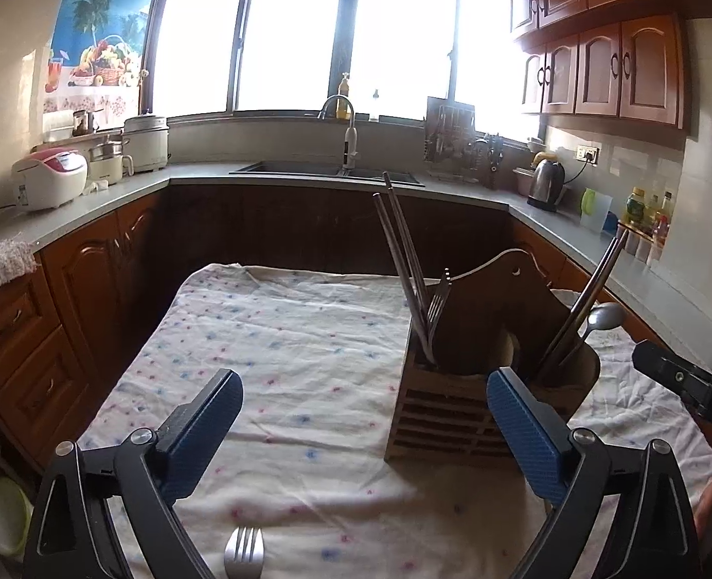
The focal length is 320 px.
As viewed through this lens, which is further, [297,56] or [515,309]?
[297,56]

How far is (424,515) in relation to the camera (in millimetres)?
202

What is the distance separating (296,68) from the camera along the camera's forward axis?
5.039 ft

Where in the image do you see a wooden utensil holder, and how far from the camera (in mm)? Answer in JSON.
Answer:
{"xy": [449, 407], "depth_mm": 209}

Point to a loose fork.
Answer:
[243,559]

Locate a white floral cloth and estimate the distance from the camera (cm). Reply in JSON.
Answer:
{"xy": [295, 335], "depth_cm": 39.8}

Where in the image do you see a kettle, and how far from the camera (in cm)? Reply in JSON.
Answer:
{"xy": [544, 183], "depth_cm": 115.3}

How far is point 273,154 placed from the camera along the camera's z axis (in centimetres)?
161.9

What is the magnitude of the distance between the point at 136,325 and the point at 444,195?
4.278ft

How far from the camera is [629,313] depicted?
0.497 m

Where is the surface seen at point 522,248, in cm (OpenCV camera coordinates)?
(59.9, -14.6, 102.7)

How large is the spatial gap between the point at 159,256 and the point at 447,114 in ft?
4.823

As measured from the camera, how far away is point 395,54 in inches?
57.98

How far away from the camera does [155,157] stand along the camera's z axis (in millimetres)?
1285

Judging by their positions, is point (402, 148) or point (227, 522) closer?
point (227, 522)

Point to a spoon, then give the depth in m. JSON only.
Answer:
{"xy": [601, 317], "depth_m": 0.193}

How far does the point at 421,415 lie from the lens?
21.8 cm

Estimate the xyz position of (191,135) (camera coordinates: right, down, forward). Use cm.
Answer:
(-99.9, -92.4, 157.1)

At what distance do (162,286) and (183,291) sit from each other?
0.942m

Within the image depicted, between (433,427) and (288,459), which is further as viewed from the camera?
(288,459)

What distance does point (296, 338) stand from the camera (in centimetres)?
39.4

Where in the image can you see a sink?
(325, 168)

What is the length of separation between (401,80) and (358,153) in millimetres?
545
